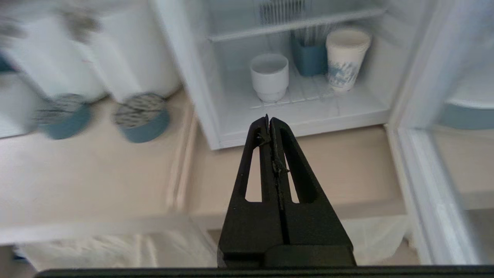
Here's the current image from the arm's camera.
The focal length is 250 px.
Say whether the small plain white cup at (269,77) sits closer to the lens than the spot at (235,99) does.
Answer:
yes
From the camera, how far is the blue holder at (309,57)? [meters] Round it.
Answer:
0.49m
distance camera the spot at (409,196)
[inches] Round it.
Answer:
14in
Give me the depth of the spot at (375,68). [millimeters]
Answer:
450mm
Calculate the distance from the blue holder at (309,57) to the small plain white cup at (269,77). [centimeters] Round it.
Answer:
11cm
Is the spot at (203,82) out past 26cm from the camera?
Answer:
yes
